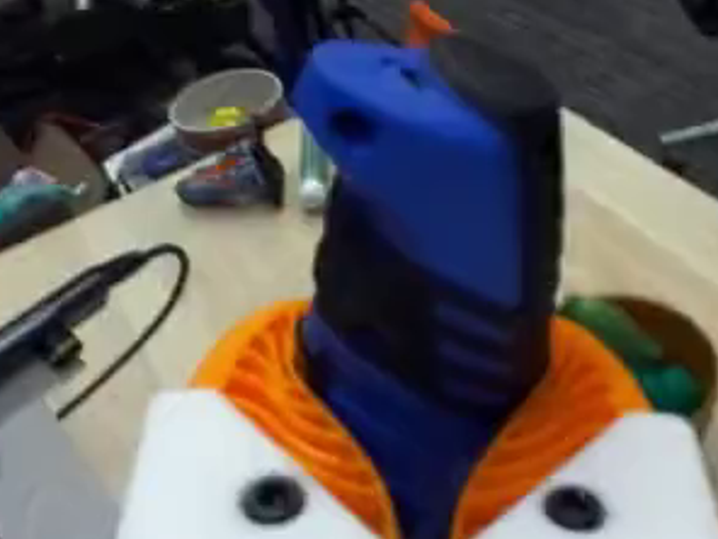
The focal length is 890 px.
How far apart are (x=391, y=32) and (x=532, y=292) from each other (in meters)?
3.153

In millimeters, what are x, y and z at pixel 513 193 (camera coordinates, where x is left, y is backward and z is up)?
(-24, -135, 12)

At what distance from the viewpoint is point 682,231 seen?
0.848 m

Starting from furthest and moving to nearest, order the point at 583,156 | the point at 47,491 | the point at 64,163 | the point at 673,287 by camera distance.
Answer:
the point at 64,163 > the point at 583,156 > the point at 673,287 > the point at 47,491

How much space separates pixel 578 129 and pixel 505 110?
91.1 centimetres

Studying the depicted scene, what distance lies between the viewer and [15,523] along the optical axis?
0.439 m

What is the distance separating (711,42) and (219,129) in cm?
216.4

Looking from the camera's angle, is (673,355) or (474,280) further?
(673,355)

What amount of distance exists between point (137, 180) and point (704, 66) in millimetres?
2048

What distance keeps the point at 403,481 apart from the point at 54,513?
0.338 metres

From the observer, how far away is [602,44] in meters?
2.873

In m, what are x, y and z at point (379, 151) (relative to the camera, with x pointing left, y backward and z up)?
(-0.003, -0.137, 0.018)

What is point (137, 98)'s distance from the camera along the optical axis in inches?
106.73

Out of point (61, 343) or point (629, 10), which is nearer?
point (61, 343)

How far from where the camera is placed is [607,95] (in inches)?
104.59

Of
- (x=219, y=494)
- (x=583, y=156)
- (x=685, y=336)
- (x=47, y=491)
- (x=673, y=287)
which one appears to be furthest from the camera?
(x=583, y=156)

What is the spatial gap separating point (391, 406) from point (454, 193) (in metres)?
0.046

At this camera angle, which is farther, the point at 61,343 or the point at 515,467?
the point at 61,343

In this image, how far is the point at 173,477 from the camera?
13.4 cm

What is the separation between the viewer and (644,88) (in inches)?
104.55

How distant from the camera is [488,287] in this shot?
0.476ft

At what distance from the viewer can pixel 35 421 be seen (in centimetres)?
45.2

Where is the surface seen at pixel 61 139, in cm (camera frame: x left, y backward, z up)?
(42.7, -130.0, 18.8)
